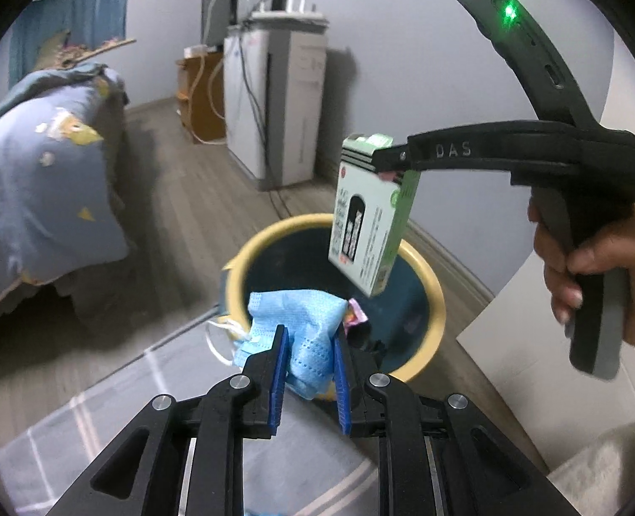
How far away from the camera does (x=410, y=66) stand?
50.7cm

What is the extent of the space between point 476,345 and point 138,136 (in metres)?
2.09

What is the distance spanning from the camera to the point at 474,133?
79 millimetres

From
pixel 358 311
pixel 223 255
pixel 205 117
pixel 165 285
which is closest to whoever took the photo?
pixel 358 311

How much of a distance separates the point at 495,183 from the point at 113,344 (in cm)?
94.5

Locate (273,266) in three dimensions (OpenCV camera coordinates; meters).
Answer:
(-0.061, 0.012, 0.359)

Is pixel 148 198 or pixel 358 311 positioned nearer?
pixel 358 311

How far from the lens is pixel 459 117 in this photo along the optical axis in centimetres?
47.6

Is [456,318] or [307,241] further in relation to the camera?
[456,318]

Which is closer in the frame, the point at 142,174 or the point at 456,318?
the point at 456,318

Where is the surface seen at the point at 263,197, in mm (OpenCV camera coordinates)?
(-187, -209, 866)

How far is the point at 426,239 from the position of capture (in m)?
0.70

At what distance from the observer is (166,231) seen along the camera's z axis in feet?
2.30

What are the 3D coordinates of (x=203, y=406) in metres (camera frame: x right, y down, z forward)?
(-0.036, 0.046, 0.065)

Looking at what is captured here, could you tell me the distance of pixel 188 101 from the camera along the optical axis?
102.0cm

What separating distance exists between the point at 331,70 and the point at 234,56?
0.34 metres

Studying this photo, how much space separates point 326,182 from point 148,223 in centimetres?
67.2

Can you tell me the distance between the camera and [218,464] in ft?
0.13

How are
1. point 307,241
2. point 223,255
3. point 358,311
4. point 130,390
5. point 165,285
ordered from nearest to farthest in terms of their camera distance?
point 130,390, point 307,241, point 358,311, point 165,285, point 223,255

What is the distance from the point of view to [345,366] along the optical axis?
8.5cm

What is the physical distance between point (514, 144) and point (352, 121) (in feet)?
2.69

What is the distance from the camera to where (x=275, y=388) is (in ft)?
0.25

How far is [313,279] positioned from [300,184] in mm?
600
